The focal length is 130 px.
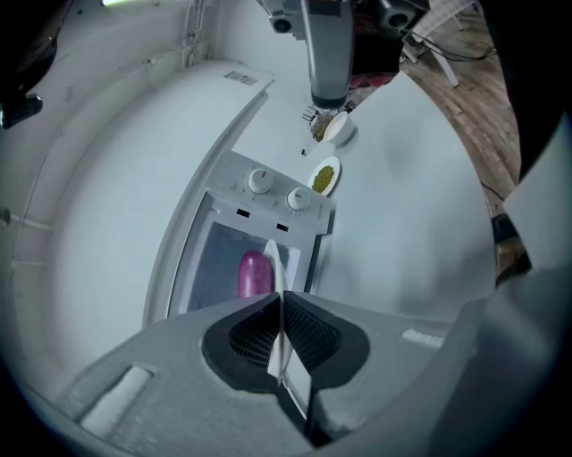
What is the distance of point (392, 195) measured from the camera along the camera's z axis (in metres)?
0.175

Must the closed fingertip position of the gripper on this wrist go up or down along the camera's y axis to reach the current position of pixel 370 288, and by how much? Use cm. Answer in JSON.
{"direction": "down", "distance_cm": 3.6}

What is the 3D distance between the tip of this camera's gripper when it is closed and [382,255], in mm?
145

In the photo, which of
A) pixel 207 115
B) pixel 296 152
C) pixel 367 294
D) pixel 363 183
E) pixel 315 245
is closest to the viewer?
pixel 367 294

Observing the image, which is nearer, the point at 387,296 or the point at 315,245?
the point at 387,296

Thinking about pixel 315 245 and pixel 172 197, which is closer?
pixel 315 245

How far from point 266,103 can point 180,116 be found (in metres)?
1.419

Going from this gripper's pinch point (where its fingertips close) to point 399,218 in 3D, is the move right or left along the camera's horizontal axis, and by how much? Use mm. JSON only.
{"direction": "right", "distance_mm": 156}

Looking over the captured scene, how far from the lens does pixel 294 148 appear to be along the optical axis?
6.097 ft

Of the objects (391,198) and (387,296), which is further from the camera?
(391,198)

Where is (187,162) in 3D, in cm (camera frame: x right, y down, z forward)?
(-93.5, -62.3, 109.0)

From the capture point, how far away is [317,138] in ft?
6.833

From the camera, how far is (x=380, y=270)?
16.1 cm

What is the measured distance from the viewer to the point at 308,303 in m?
0.088

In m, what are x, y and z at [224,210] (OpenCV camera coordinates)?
(-0.102, -0.029, 0.226)

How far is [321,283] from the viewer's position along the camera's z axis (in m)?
0.256

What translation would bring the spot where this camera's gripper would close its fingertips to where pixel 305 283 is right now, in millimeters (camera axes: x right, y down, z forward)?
(38, 66, 159)

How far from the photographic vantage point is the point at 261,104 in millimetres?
1779

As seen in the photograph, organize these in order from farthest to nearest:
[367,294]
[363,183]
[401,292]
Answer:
[363,183]
[367,294]
[401,292]

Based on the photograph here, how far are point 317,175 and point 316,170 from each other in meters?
0.031

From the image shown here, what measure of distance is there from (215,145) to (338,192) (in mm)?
1566

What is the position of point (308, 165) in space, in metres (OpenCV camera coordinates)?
(0.105, -0.249, 0.519)

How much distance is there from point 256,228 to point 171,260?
1252 millimetres

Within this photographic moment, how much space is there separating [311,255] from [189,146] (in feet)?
5.251

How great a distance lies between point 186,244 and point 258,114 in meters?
2.338

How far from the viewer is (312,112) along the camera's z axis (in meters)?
2.177

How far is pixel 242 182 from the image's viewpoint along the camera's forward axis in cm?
21.3
